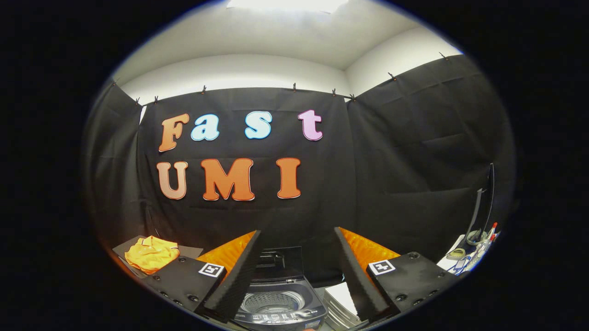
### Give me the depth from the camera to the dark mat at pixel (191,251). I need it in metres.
0.39 metres.

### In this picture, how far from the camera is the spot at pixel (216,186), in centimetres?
87 centimetres.

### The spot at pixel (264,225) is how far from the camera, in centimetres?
92 centimetres.

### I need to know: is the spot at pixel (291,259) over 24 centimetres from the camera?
Yes.

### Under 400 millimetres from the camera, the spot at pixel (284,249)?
No.

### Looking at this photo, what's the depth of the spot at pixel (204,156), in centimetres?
87 centimetres.

